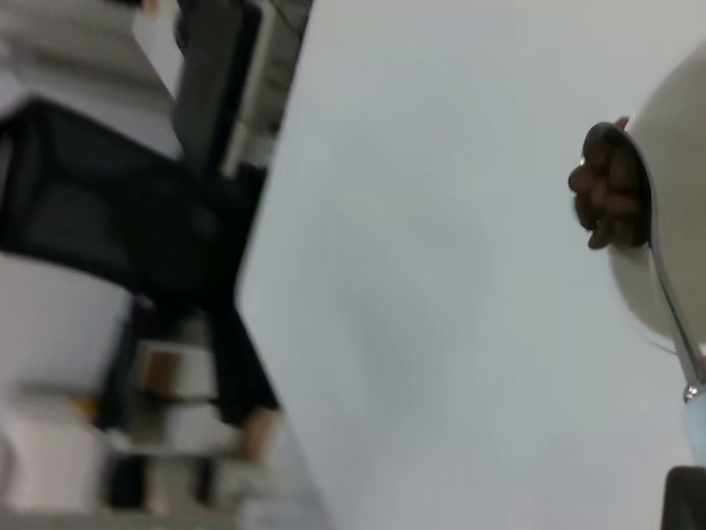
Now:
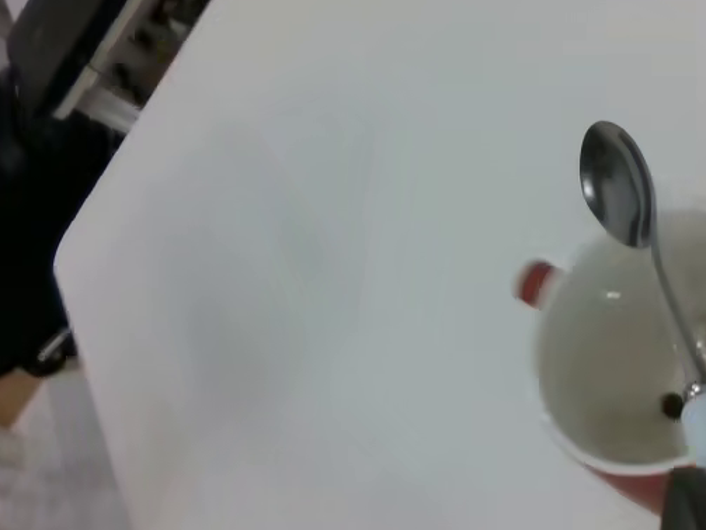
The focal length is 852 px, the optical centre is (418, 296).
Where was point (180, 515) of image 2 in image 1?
[376, 516]
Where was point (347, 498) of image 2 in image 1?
[514, 472]
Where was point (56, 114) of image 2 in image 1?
[223, 170]
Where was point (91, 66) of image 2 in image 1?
[241, 120]
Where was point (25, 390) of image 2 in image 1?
[268, 426]
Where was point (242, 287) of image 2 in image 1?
[384, 286]
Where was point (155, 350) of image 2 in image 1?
[326, 365]
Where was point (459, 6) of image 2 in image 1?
out of view
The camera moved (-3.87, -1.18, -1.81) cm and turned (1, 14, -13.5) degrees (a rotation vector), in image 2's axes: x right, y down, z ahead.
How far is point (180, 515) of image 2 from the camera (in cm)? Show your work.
Match in image 1: (376, 516)
Lens distortion: small
Without the rotation = (376, 516) rotated by (-1, -14, 13.5) degrees = (105, 501)
Disparity in x = 105 - 180 = -75 px
Pixels from centre = 105 - 418 = -313 px
Depth = (focal length * move right - pixels from centre * move ahead) / disparity = (852 * (-3.87) - (-313) * (-1.81)) / (-75) = (-3297.24 - 566.53) / (-75) = -3863.77 / (-75) = 51.5 cm
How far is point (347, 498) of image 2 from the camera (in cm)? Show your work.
Match in image 1: (514, 472)
Lens distortion: small
Without the rotation = (514, 472) rotated by (-1, -14, 13.5) degrees = (260, 482)
Disparity in x = 260 - 347 = -87 px
Pixels from centre = 260 - 418 = -158 px
Depth = (focal length * move right - pixels from centre * move ahead) / disparity = (852 * (-3.87) - (-158) * (-1.81)) / (-87) = (-3297.24 - 285.98) / (-87) = -3583.22 / (-87) = 41.2 cm
